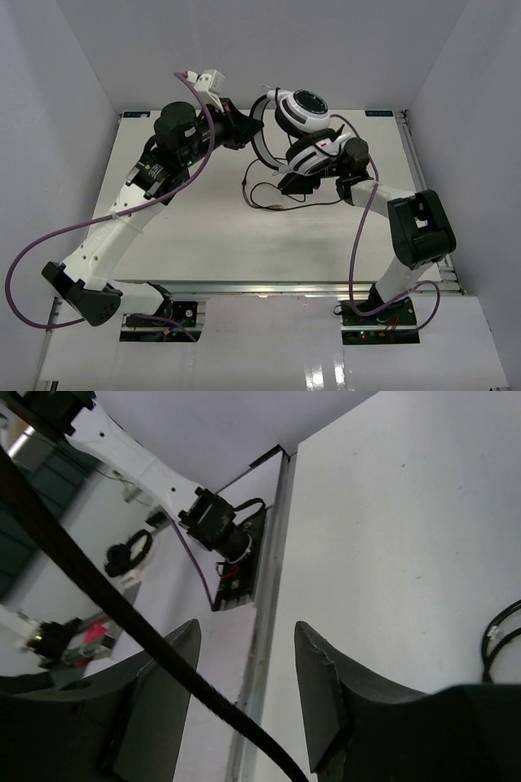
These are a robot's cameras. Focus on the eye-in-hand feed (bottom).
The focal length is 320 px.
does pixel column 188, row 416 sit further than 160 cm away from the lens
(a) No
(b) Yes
a

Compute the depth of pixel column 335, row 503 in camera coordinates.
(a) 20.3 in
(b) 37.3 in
a

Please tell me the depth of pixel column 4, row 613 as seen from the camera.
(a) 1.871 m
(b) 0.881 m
b

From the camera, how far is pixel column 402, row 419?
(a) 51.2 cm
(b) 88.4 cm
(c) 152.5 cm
a

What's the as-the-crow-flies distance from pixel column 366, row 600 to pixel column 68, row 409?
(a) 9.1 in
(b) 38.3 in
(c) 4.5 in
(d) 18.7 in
d

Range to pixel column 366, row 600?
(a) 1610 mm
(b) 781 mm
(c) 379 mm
c

